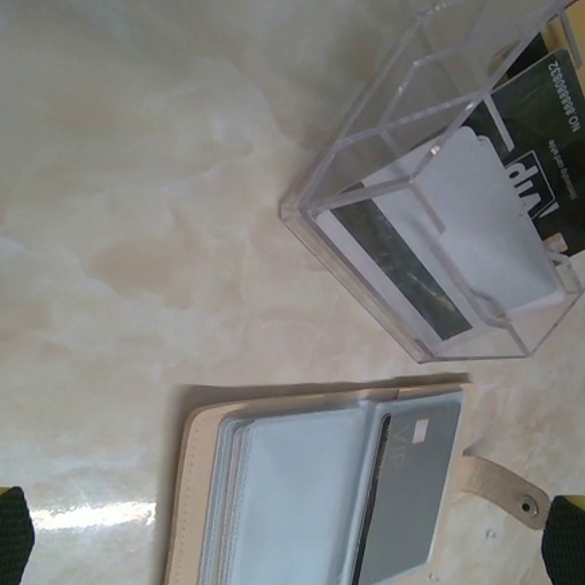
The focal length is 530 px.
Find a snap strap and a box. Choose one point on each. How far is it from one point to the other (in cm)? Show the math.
Snap strap: at (506, 489), depth ≈ 26.7 cm
Box: at (325, 228), depth ≈ 18.0 cm
Gap in the image plane ≈ 15.3 cm
Depth gap = 26.7 - 18.0 = 8.7 cm
Distance = √(gap in the image plane² + depth gap²) = √(15.3² + 8.7²) = 17.6 cm
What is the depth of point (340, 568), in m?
0.23
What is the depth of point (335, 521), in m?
0.22
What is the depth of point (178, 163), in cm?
15.4
